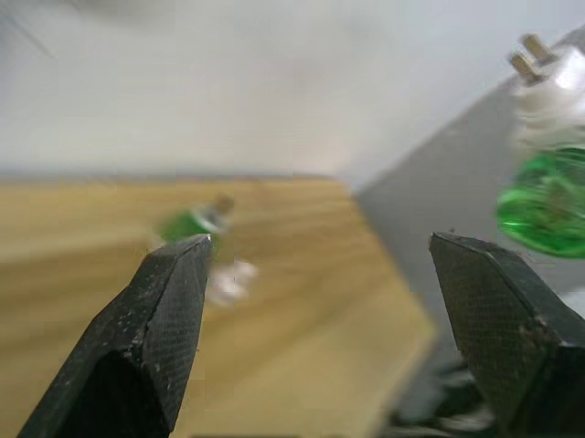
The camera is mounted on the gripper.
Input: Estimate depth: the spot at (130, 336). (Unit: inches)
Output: About 2.4 in from the camera.
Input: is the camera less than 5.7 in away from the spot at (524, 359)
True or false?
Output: true
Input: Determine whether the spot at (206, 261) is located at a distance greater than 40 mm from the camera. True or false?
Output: true
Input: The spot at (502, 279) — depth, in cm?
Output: Around 7.0 cm.
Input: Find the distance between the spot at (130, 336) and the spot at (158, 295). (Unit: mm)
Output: Around 9 mm.
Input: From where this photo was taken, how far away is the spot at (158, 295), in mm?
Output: Roughly 67 mm.
